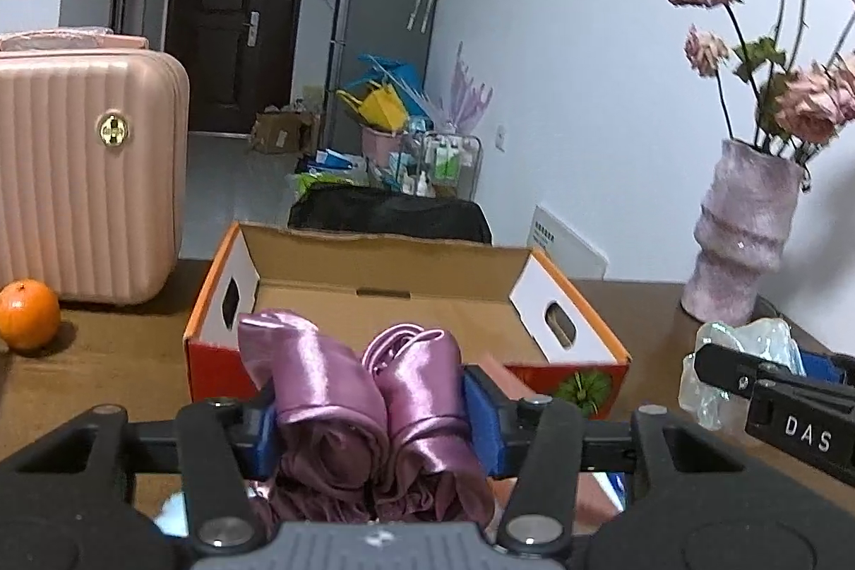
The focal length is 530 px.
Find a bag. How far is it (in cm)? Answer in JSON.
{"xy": [332, 207], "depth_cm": 128.4}
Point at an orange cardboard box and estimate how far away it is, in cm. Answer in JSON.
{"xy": [504, 303], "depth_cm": 59.1}
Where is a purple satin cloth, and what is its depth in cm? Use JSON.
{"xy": [433, 478], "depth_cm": 11.6}
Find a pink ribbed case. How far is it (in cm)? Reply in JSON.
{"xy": [14, 185], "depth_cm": 38.5}
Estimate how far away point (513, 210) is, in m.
1.785
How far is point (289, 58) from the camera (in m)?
4.451
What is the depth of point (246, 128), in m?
4.630
